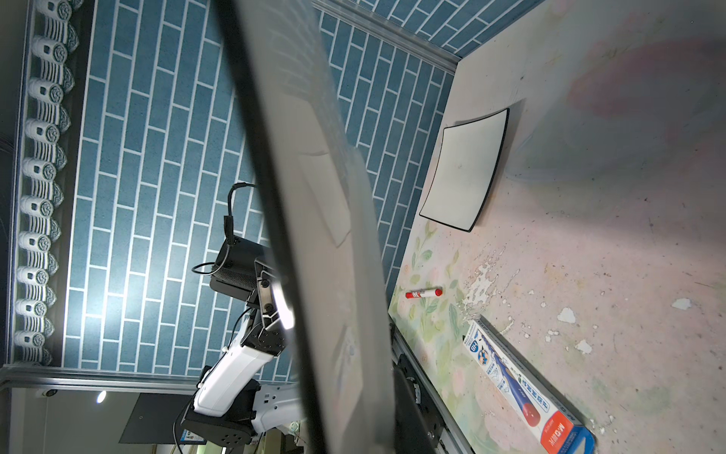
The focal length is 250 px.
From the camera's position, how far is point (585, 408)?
0.916 feet

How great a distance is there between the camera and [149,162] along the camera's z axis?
61.8 cm

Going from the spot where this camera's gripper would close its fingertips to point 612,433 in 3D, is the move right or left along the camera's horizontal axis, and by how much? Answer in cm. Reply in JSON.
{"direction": "right", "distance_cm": 24.4}

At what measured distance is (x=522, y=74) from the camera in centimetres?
46.9

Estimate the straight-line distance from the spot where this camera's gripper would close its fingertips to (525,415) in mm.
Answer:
345

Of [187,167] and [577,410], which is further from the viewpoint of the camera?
[187,167]

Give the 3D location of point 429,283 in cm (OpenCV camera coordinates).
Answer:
(14.7, 10.4, 62.0)

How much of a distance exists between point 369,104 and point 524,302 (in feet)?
1.98

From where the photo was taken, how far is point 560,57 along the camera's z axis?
400mm

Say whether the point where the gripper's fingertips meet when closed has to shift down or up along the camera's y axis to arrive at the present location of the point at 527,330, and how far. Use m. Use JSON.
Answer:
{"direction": "down", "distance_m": 0.071}

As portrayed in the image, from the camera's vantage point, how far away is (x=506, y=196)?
0.45 metres

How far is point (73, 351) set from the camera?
0.66 m

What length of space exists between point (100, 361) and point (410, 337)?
0.83 m

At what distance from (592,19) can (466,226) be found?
0.33m

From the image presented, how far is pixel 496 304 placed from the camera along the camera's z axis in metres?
0.42

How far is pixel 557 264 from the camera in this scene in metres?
0.34

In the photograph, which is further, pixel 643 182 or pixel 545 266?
pixel 545 266

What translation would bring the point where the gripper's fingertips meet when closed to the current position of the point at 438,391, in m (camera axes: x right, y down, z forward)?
(0.139, 0.235, 0.413)

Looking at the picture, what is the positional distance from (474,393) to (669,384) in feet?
0.83

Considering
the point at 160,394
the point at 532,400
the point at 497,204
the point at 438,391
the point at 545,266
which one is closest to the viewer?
the point at 532,400

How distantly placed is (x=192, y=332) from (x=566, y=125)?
37.48 inches

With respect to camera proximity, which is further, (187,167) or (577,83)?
(187,167)

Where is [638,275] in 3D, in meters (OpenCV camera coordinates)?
(0.274, 0.035, 0.260)

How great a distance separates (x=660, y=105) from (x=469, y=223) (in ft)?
0.94

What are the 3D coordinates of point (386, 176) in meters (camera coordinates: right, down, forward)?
(0.053, -0.173, 0.774)

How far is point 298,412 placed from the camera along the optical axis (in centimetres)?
7.3

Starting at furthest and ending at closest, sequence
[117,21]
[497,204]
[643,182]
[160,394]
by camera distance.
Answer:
[160,394], [117,21], [497,204], [643,182]
